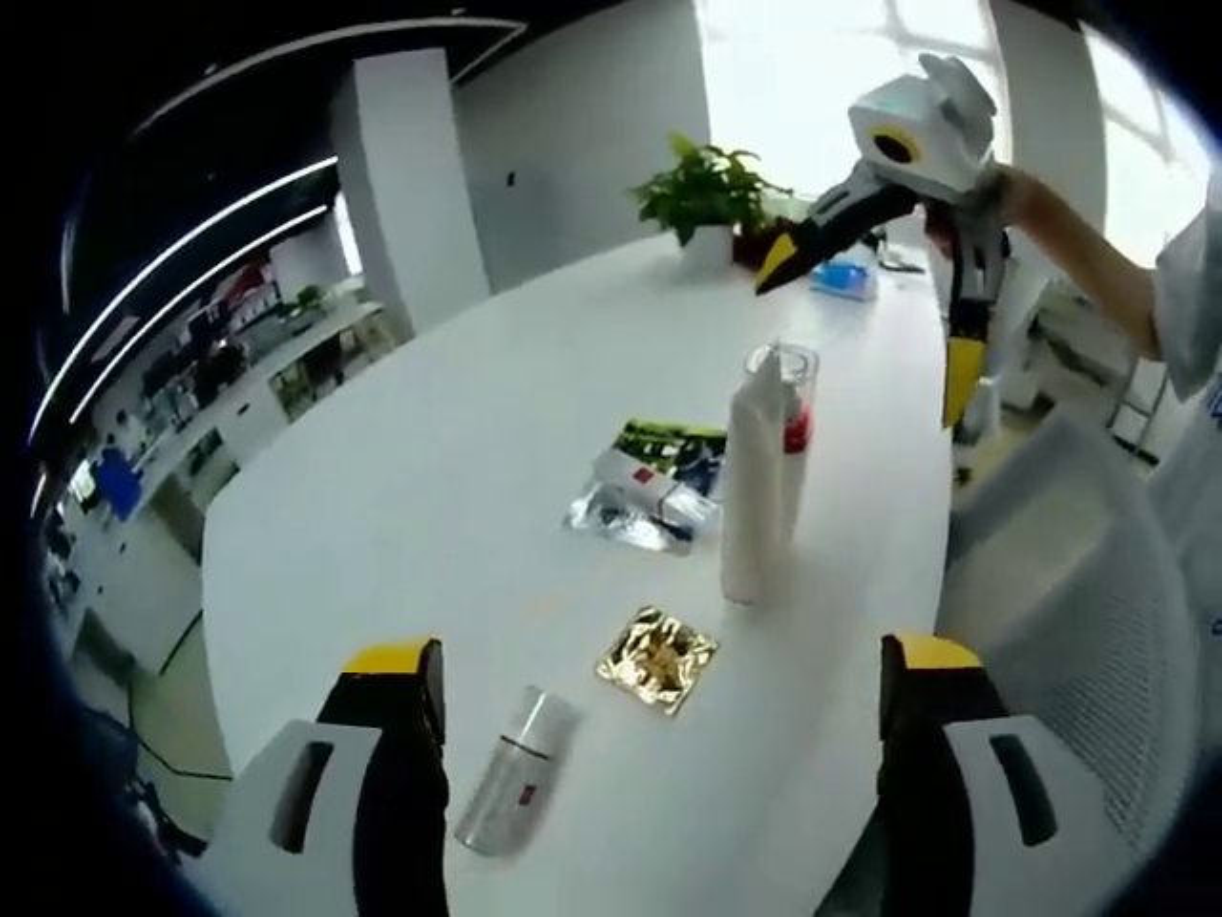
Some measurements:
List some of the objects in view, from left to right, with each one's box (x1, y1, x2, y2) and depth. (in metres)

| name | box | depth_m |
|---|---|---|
| gold foil packet | [596, 606, 718, 716] | 0.253 |
| green potted plant | [632, 134, 787, 273] | 0.817 |
| white tube | [720, 350, 783, 604] | 0.181 |
| clear plastic cup | [747, 342, 819, 455] | 0.203 |
| blue tissue pack | [810, 258, 874, 302] | 0.721 |

